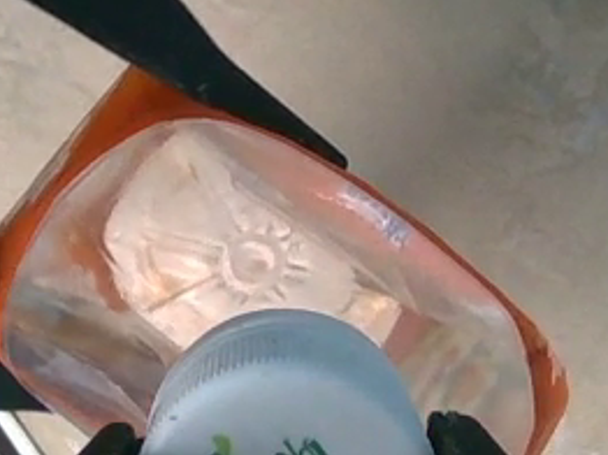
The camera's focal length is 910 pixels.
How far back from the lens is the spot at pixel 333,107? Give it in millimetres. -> It's 354mm away.
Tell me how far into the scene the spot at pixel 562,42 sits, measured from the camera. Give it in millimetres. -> Roughly 329mm.
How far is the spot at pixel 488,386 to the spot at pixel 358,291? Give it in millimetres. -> Roughly 27mm.
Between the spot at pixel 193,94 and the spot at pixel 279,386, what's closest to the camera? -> The spot at pixel 279,386 is closer.
